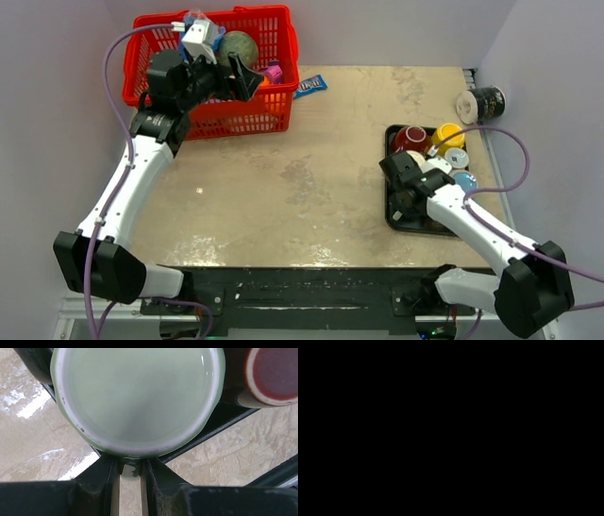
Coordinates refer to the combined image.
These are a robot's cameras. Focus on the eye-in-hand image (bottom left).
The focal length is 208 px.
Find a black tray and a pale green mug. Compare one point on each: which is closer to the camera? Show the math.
Black tray: pixel (220, 418), depth ~ 18.1 cm
Pale green mug: pixel (137, 371), depth ~ 9.2 cm
Comparison: 9.2 < 18.1
Closer: pale green mug
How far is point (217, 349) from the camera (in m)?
0.091
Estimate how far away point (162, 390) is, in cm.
9.4
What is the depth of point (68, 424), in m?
0.205
